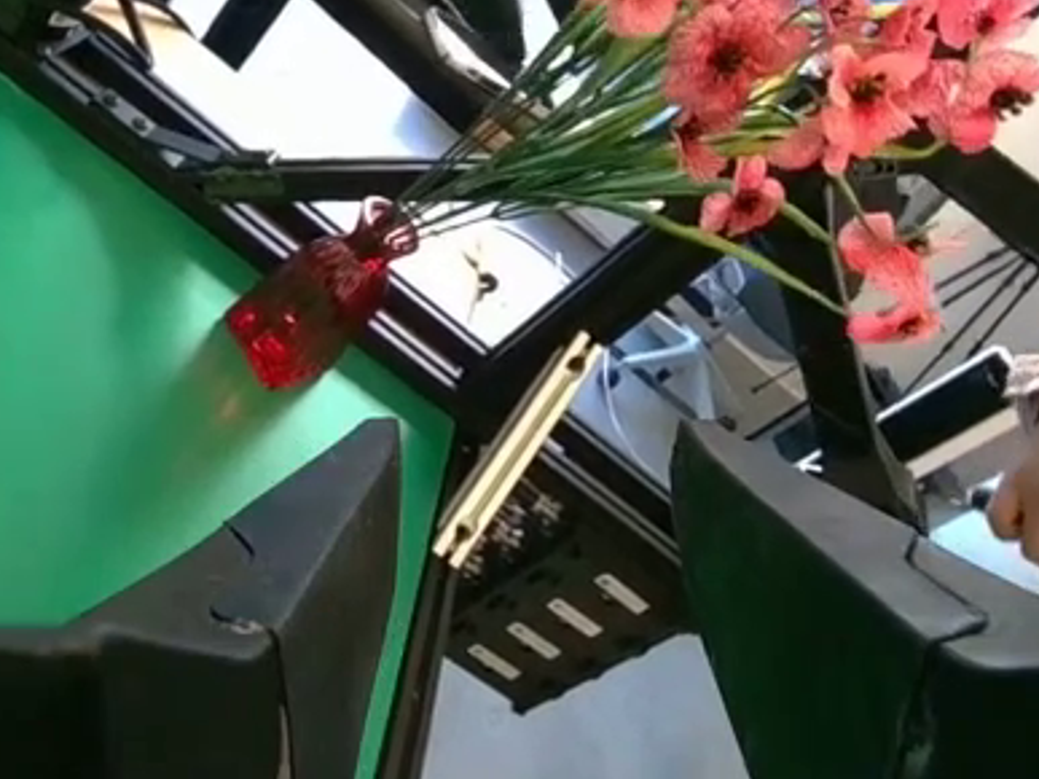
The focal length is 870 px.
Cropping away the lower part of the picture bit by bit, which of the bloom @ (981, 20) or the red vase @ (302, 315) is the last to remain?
The bloom.
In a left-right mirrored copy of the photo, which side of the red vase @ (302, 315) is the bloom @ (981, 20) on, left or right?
Left.
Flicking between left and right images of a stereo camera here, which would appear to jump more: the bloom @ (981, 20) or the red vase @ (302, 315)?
The bloom.
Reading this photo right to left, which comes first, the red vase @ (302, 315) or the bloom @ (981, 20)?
The bloom.
